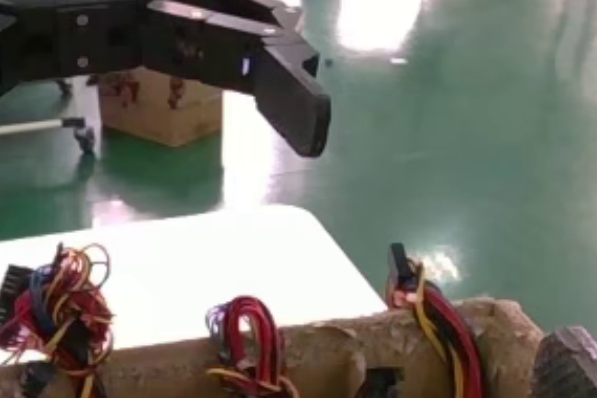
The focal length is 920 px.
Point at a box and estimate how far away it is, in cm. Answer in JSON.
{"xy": [160, 107], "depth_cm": 340.4}
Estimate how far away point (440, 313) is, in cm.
52.7
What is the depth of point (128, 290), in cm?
106.6
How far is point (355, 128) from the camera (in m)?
3.554
